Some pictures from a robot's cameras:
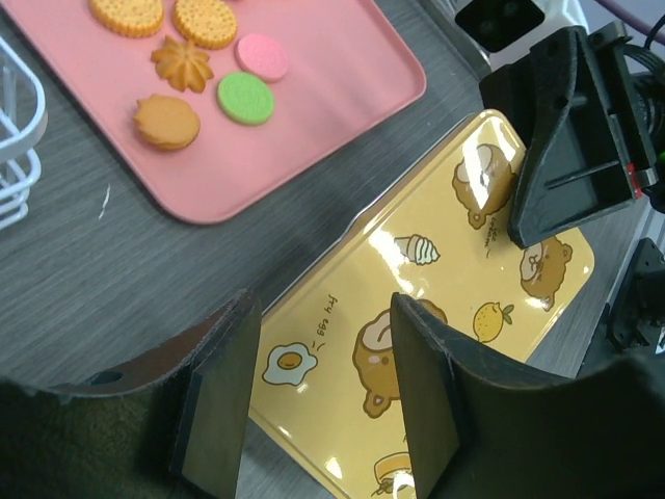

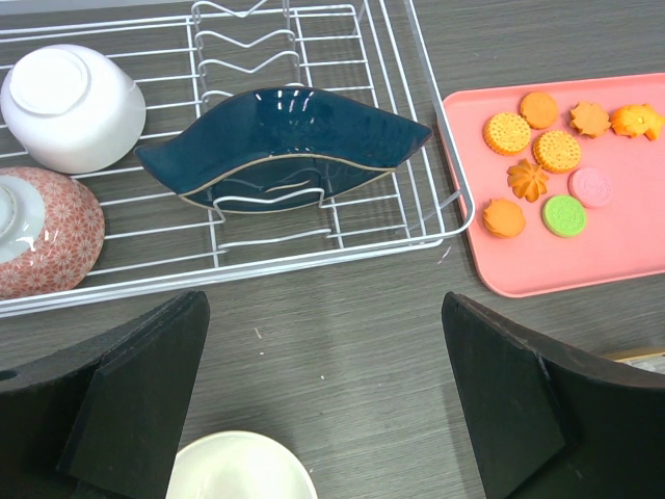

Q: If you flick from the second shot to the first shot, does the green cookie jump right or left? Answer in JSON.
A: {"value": "left"}
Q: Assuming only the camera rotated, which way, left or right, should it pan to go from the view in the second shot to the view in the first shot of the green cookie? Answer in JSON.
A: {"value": "right"}
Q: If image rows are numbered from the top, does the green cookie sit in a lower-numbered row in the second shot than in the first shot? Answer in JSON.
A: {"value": "no"}
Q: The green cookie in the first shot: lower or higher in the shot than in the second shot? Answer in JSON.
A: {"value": "higher"}
